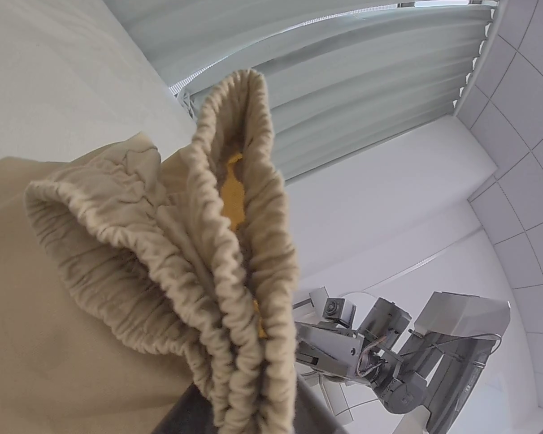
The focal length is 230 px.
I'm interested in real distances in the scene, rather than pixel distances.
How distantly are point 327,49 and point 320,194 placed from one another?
1280 mm

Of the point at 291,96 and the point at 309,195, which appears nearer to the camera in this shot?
the point at 291,96

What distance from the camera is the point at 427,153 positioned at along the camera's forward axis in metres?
2.161

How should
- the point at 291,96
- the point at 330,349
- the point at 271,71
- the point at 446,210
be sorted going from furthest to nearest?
the point at 446,210, the point at 291,96, the point at 271,71, the point at 330,349

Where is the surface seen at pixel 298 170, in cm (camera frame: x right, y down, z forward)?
(25.2, -43.4, 215.7)

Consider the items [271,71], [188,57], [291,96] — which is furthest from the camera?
[291,96]

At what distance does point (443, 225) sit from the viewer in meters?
2.515

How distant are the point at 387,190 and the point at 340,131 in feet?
2.437

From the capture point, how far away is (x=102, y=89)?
14.95 inches

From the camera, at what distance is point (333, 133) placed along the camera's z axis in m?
1.892

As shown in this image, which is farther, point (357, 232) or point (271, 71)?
point (357, 232)

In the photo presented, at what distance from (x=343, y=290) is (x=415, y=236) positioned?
1.078m

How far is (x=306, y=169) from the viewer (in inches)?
85.92

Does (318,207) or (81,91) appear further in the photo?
(318,207)

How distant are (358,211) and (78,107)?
2179mm

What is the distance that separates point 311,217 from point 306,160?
0.526 meters

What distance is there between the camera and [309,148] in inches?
76.62

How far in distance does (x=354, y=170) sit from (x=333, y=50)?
4.039ft

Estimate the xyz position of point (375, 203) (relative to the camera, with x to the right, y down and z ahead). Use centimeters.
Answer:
(99.0, -14.0, 213.6)

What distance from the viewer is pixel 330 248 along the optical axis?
6.959ft

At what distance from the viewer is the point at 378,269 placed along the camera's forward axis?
2.484 metres

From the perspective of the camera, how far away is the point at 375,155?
222.0 centimetres

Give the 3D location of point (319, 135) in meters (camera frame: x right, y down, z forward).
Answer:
(0.400, -0.669, 1.854)
